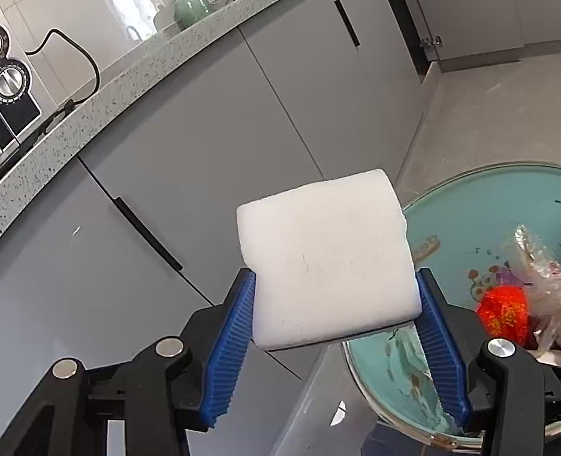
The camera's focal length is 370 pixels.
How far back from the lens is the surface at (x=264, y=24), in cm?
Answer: 67.3 cm
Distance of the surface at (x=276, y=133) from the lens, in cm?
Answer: 72.0 cm
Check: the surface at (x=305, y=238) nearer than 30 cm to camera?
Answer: Yes
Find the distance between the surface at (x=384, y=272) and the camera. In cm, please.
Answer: 10.9 cm
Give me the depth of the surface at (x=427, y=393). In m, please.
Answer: 0.306 m
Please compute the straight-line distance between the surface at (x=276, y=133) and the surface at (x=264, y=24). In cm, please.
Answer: 23.1 cm
